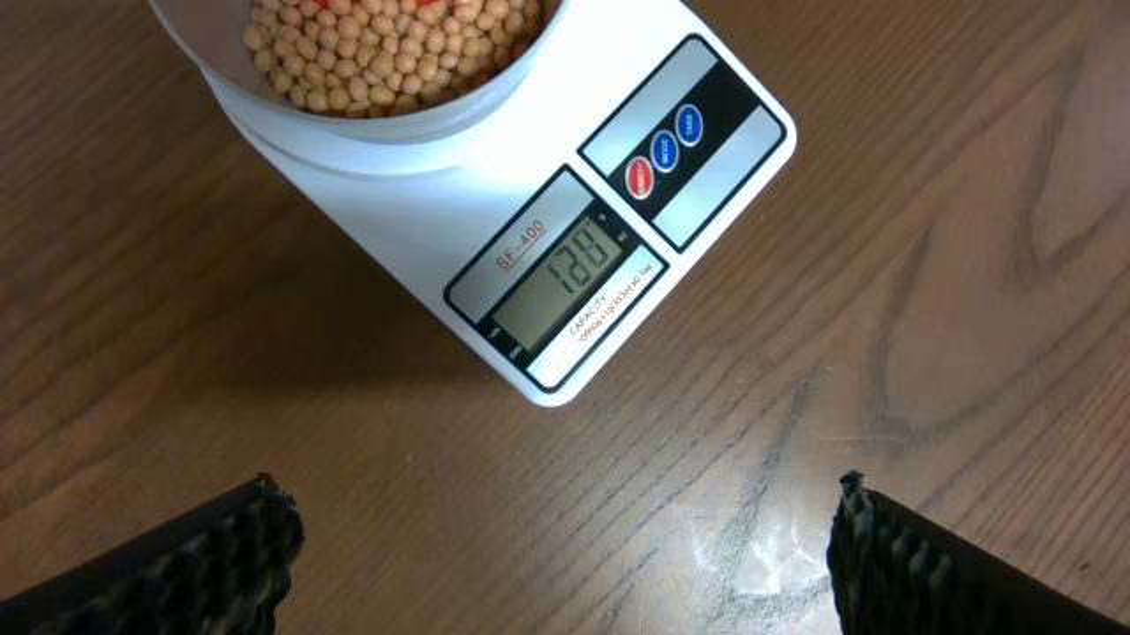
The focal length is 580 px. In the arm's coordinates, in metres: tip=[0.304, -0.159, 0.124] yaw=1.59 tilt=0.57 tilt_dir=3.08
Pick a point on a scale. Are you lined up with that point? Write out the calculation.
Scale: pixel (539, 219)
Where the gripper would land: (548, 442)
Offset right in the image: about -0.005 m
Offset up in the image: about 0.083 m
Image right, in the arm's axes = (cos(yaw), sin(yaw)) = (cos(1.59), sin(1.59)) = (-0.019, 1.000)
Image up, in the arm's axes = (-sin(yaw), cos(yaw)) = (-1.000, -0.019)
Move = offset right * image right + offset up * image up = -0.005 * (-0.019, 1.000) + 0.083 * (-1.000, -0.019) = (-0.083, -0.007) m
New position = tip + move = (0.304, -0.159) + (-0.083, -0.007) = (0.221, -0.166) m
Length of the move = sqrt((-0.083)^2 + (-0.007)^2) = 0.083 m
Lined up (within 0.02 m)? 0.083 >= 0.02, so no
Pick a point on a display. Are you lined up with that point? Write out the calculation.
Display: pixel (587, 254)
Where the gripper would land: (548, 442)
Offset right in the image: about 0.012 m
Offset up in the image: about 0.071 m
Image right, in the arm's axes = (cos(yaw), sin(yaw)) = (cos(1.59), sin(1.59)) = (-0.019, 1.000)
Image up, in the arm's axes = (-sin(yaw), cos(yaw)) = (-1.000, -0.019)
Move = offset right * image right + offset up * image up = 0.012 * (-0.019, 1.000) + 0.071 * (-1.000, -0.019) = (-0.071, 0.011) m
New position = tip + move = (0.304, -0.159) + (-0.071, 0.011) = (0.233, -0.148) m
Length of the move = sqrt((-0.071)^2 + 0.011^2) = 0.072 m
Lined up (within 0.02 m)? 0.072 >= 0.02, so no
